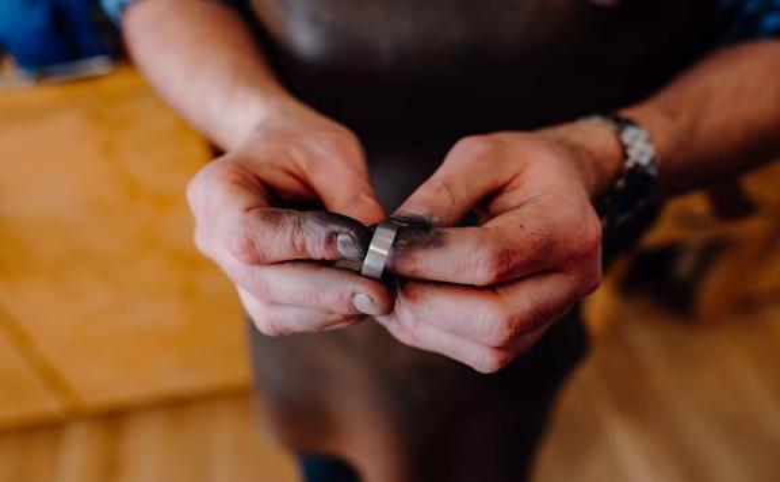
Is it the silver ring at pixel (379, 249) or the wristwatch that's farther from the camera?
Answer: the wristwatch
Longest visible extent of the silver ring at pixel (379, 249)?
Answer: about 0.8 inches
